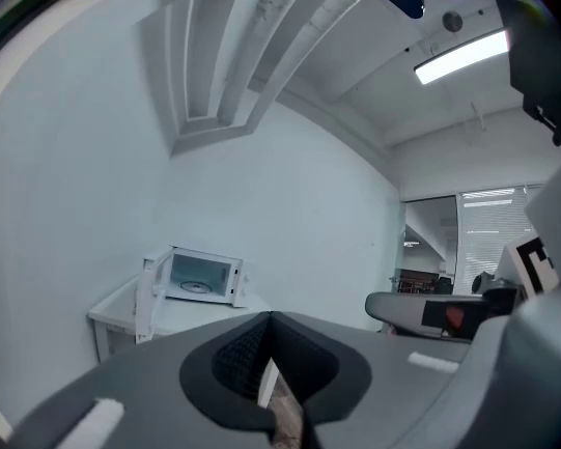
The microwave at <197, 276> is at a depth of 0.820 metres.
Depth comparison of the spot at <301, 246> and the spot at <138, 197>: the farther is the spot at <301, 246>.
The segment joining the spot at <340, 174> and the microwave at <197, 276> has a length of 1.595 metres.
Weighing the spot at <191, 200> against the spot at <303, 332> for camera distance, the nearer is the spot at <303, 332>.
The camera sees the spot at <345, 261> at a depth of 1.517 metres.
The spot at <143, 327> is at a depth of 0.246 metres.
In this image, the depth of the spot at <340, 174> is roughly 1.583 metres.
